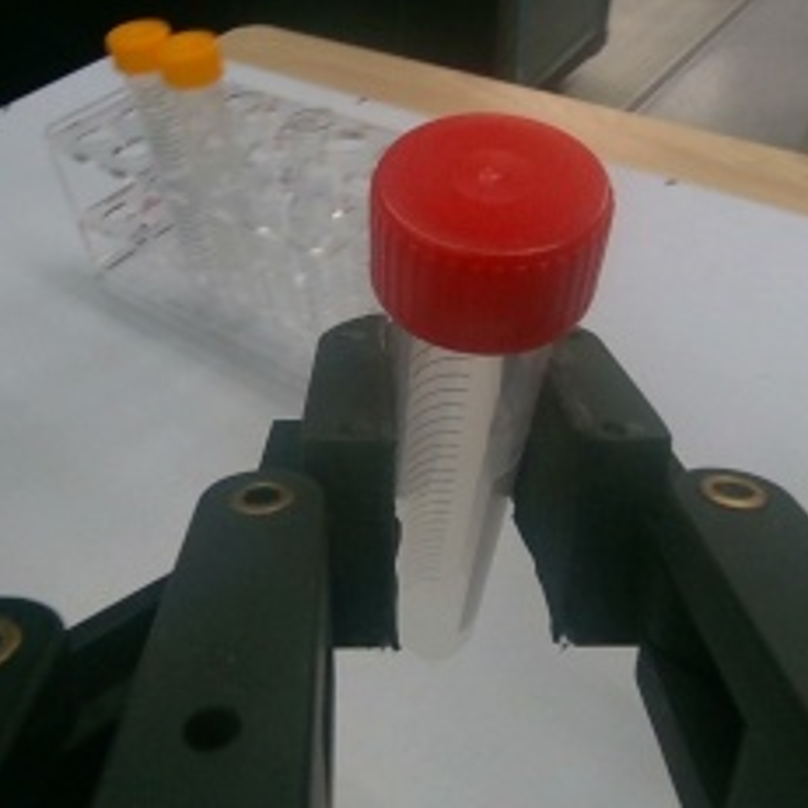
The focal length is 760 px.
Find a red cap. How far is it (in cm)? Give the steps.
Pixel: (494, 201)
Endpoints: (372, 234), (606, 234)
Apparent span = 606 - 372 = 234 px
True span ≈ 2.0 cm
Depth = focal length * true span / apparent span = 760 * 2.0 / 234 = 6.5 cm
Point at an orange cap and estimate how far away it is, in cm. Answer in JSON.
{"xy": [134, 43], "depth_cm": 25.4}
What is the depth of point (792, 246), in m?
0.356
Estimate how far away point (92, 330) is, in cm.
33.7
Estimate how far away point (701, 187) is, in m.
0.431
